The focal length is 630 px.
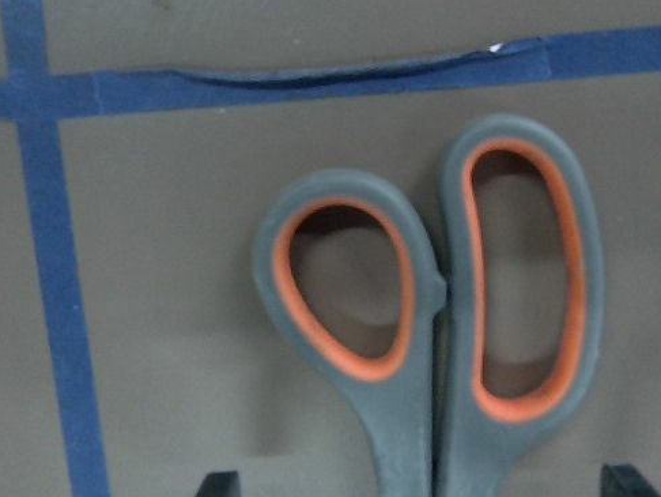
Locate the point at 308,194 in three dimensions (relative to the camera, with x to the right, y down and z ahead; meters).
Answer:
(-0.005, -0.013, 0.148)

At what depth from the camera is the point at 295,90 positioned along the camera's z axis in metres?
0.15

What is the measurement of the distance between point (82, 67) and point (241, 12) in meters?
0.04

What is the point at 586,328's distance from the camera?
147 millimetres

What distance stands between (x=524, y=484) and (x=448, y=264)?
0.06 meters

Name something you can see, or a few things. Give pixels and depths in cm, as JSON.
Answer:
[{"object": "desk", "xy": [203, 14], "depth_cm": 14.6}, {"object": "scissors", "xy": [415, 436], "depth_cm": 14.6}]

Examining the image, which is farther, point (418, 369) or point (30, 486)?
point (30, 486)

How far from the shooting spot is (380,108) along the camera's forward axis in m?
0.15

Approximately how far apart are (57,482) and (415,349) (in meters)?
0.10

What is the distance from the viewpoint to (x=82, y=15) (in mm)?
148

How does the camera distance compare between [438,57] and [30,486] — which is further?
[30,486]

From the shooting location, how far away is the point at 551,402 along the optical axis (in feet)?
0.48

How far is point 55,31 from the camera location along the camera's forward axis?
0.490 feet

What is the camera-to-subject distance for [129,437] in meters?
0.16

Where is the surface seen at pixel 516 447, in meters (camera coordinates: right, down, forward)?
(0.044, 0.047, 0.146)

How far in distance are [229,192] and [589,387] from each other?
9.9 centimetres

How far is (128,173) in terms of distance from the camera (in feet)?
0.50
